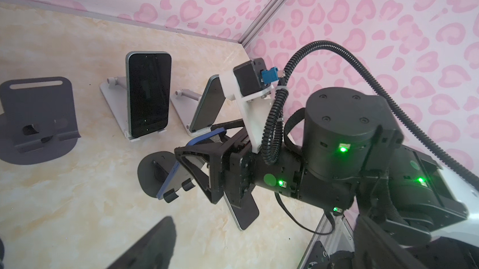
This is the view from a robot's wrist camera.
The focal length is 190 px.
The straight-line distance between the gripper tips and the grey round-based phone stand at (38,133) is 32.2 cm.
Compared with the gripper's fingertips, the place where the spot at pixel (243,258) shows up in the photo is lower.
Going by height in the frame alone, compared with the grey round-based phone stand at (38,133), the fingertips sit lower.
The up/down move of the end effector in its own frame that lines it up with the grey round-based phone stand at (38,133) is 3.7 cm down.
